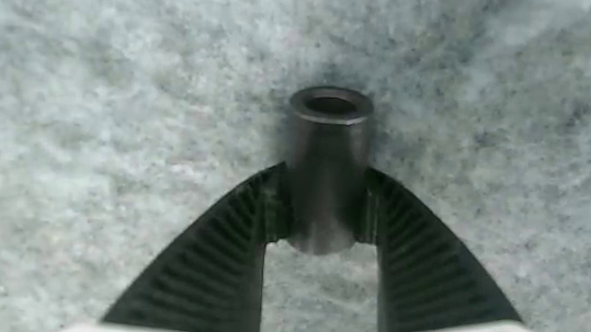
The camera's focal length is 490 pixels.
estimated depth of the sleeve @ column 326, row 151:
10.1 cm
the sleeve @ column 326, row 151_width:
1.7 cm
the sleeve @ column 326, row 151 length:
3.9 cm
